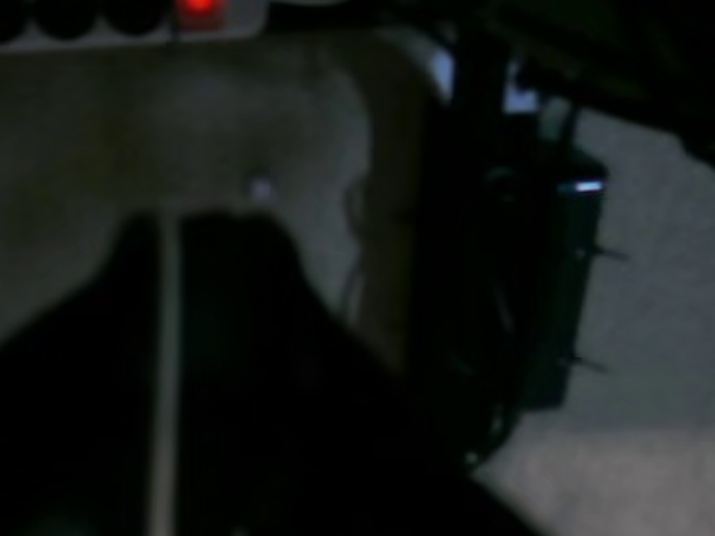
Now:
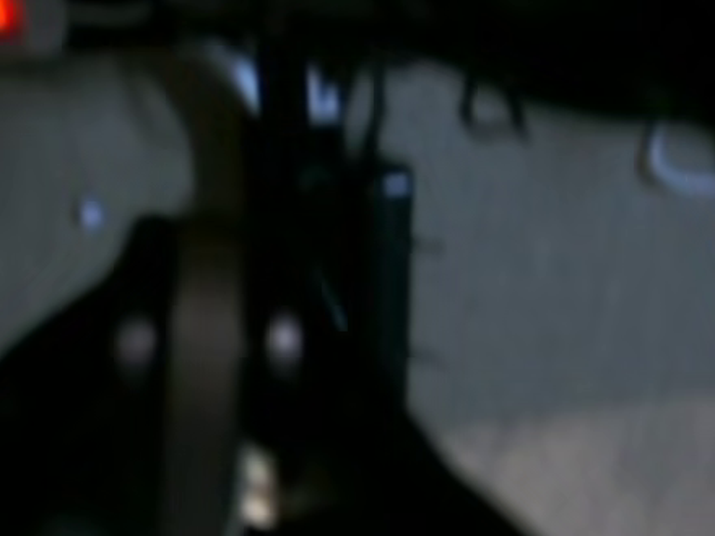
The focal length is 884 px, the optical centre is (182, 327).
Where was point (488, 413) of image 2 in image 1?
[646, 423]
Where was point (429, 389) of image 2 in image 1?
[588, 393]
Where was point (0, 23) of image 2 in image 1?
[201, 8]
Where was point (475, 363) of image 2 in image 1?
[642, 367]
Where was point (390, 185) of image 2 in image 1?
[580, 189]
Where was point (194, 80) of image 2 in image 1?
[384, 64]
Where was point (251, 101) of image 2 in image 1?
[443, 88]
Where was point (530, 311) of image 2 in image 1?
[712, 320]
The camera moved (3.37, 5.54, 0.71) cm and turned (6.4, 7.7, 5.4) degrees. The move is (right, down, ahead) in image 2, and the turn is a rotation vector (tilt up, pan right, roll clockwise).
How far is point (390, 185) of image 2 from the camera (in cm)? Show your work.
Match in image 1: (580, 189)
Lens distortion: small
With the camera's turn undone = (580, 189) rotated by (-6.4, -7.7, -5.4) degrees = (431, 264)
Shift in y = 264 - 185 = 79 px
Pixels from centre = 264 - 327 = -63 px
Depth = (focal length * move down - pixels from centre * move ahead) / shift = (884 * 5.54 - (-63) * 0.71) / 79 = (4897.36 - (-44.73)) / 79 = 4942.09 / 79 = 62.6 cm
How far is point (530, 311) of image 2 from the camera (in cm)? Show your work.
Match in image 1: (712, 320)
Lens distortion: small
With the camera's turn undone = (712, 320) rotated by (-6.4, -7.7, -5.4) degrees = (564, 375)
Shift in y = 375 - 311 = 64 px
Pixels from centre = 375 - 327 = 48 px
Depth = (focal length * move down - pixels from centre * move ahead) / shift = (884 * 5.54 - 48 * 0.71) / 64 = (4897.36 - 34.08) / 64 = 4863.28 / 64 = 76.0 cm
